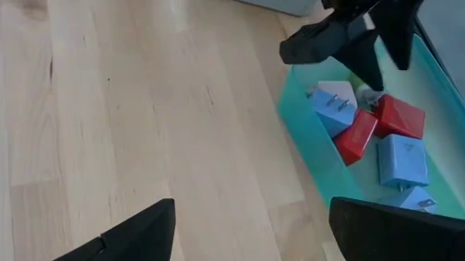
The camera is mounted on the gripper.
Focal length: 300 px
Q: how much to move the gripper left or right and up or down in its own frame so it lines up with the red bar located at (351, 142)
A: To center the red bar located at (351, 142) on the tool axis, the gripper moves 4.6in right and 1.4in down.
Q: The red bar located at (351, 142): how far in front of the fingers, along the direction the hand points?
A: The fingertips would draw even with the red bar located at (351, 142) after a forward move of 7.8in.
